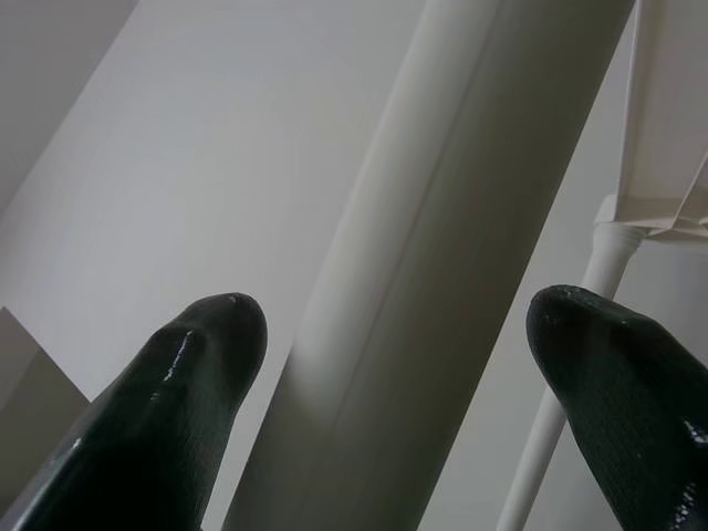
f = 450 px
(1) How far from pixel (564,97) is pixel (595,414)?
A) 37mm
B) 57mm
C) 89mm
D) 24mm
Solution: B
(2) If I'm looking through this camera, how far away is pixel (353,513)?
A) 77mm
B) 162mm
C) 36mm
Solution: A
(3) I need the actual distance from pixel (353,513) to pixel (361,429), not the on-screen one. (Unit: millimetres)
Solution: 14mm.
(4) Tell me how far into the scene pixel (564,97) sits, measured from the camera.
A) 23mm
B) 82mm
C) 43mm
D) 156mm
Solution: B
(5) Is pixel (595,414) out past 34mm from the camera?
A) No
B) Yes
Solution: B
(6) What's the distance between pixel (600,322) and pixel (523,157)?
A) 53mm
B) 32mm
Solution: B
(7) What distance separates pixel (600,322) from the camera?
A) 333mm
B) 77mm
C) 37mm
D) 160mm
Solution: B
